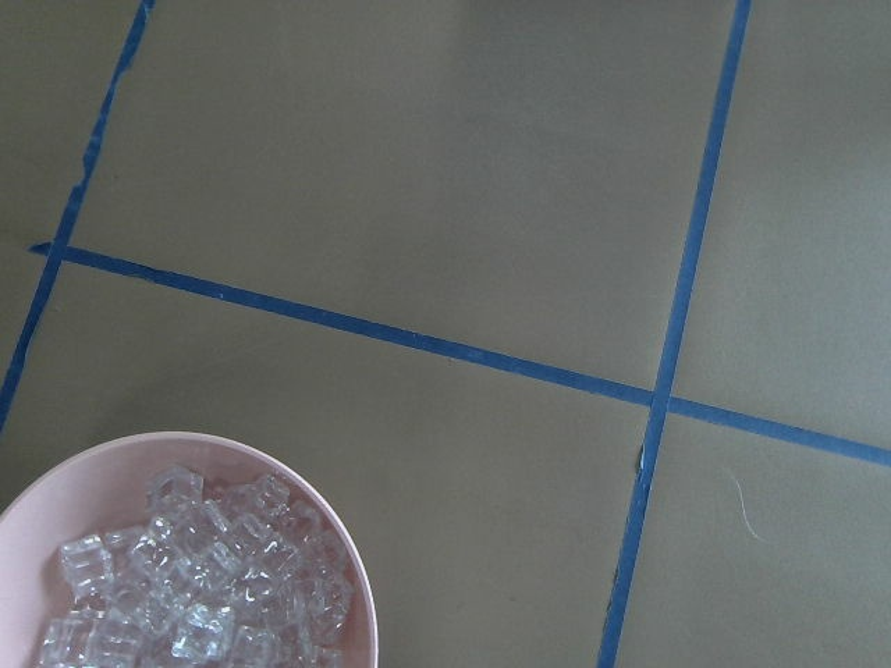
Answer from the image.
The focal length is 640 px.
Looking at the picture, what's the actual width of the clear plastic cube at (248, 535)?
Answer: Close to 2.2 cm.
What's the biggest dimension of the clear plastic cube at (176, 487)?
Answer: Roughly 3.2 cm.
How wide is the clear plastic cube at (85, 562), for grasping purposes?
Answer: roughly 2.5 cm
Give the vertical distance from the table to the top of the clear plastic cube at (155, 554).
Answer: It reaches 4.3 cm.
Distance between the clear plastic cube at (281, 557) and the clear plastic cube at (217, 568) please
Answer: 3.5 cm or so.
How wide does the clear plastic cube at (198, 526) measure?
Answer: I'd put it at 2.9 cm.
